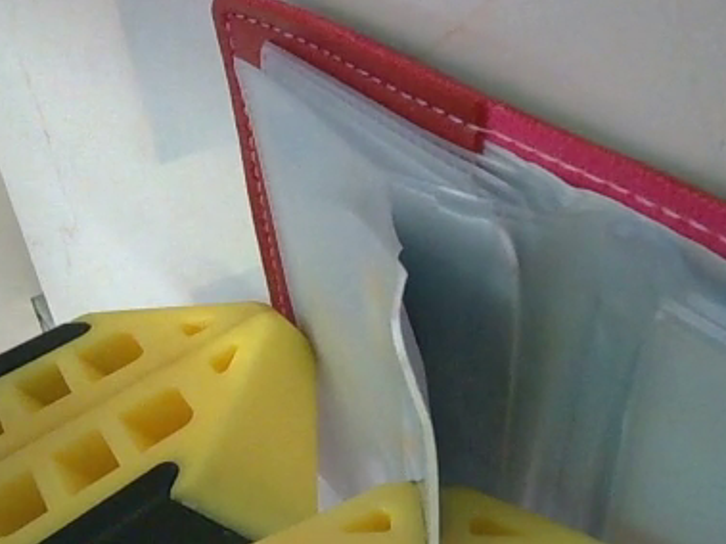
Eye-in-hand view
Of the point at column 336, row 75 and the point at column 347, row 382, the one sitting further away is the point at column 347, row 382.
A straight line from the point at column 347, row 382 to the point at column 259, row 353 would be 0.7 inches long.
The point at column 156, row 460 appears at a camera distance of 4.4 inches.
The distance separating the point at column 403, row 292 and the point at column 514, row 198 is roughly 1.1 inches.
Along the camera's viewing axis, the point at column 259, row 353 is 5.1 inches out.
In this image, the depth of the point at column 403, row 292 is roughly 4.3 inches.
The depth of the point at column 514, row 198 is 3.4 inches.
